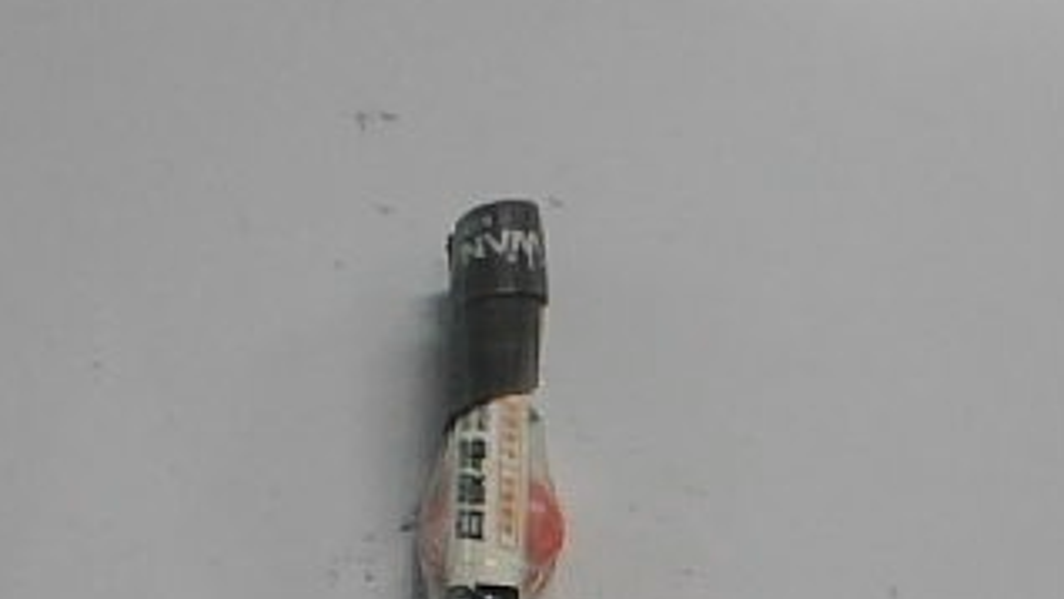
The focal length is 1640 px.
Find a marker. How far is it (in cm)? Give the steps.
Position in the image: (486, 527)
Endpoints: (419, 530), (560, 530)
Span in the image = 560 - 419 = 141 px
True span ≈ 2.9 cm
Depth = focal length · true span / span in the image = 1640 · 2.9 / 141 = 33.7 cm
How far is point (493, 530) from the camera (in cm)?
32.2
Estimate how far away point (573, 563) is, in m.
0.347
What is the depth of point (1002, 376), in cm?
35.4
